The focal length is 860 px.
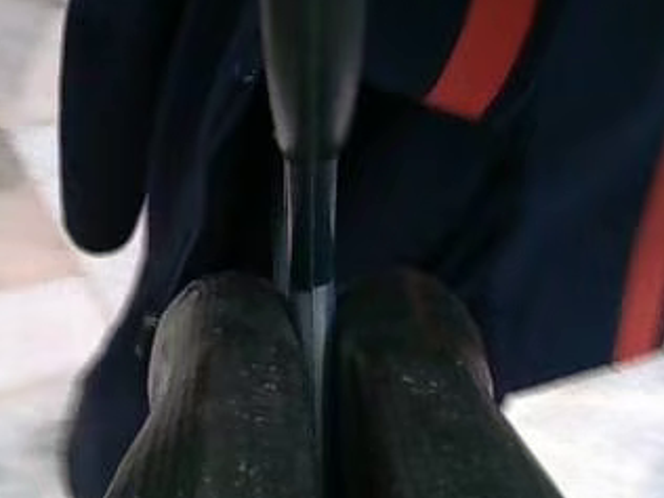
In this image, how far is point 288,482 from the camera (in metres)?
0.06

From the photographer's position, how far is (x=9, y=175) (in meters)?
0.96

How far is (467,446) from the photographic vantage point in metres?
0.06

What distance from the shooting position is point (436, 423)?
6.5cm

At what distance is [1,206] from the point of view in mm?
934

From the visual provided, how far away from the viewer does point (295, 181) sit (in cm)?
8.0

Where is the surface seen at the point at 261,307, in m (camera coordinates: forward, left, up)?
(0.080, 0.007, -0.006)

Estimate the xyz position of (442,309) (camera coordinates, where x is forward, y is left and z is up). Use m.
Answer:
(0.083, -0.010, -0.006)

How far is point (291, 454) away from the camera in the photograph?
61mm

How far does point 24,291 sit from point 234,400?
886 millimetres

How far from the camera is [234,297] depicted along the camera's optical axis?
0.08 metres

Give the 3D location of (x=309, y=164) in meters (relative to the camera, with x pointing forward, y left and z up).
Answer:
(0.080, 0.002, 0.008)

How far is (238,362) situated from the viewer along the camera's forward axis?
6.9 cm

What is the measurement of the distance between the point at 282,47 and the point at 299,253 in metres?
0.02
